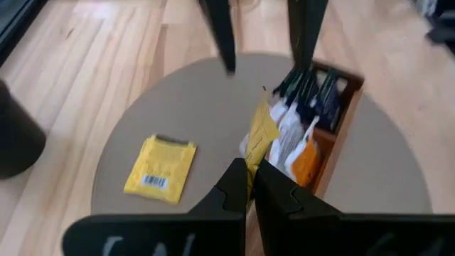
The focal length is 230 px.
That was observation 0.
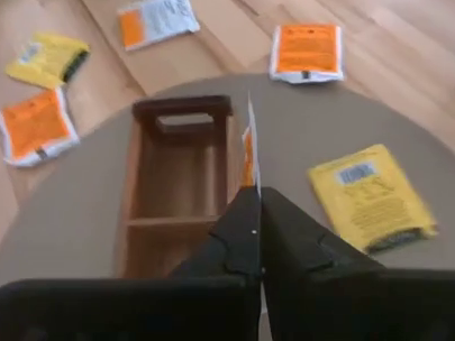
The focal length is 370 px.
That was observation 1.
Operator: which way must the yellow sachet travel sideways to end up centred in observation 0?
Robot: right
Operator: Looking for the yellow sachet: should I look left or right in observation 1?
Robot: right
